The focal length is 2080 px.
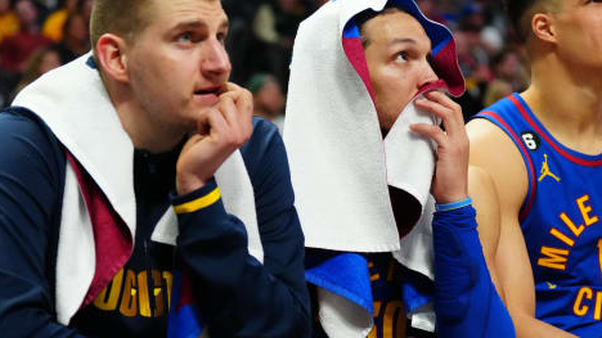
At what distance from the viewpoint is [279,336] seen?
4.80m

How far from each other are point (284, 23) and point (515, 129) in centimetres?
1434

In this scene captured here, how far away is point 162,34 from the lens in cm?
493

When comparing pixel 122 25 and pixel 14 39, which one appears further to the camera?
pixel 14 39

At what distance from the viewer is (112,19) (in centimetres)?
504

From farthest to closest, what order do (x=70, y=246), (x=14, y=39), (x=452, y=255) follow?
(x=14, y=39) → (x=452, y=255) → (x=70, y=246)

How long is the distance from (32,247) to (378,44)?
5.48 feet

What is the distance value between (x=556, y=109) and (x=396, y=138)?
1.24 m

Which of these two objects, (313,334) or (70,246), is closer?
(70,246)

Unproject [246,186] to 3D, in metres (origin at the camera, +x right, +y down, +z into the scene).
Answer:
(-0.13, 0.04, 5.07)

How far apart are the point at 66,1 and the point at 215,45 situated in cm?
1636

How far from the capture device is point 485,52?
78.4ft

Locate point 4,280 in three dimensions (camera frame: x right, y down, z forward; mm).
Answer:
(-624, 235, 4375)

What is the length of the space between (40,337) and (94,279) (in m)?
0.39

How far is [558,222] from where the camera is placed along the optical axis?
6400mm

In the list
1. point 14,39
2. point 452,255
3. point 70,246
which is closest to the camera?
point 70,246

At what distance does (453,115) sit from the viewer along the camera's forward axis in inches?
227

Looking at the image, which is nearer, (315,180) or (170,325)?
(170,325)

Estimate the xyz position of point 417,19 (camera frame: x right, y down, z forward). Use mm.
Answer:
(337, -432, 6015)

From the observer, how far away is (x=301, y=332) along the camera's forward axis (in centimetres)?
494

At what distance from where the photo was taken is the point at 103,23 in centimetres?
508

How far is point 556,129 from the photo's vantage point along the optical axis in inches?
269

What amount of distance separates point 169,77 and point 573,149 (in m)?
2.18
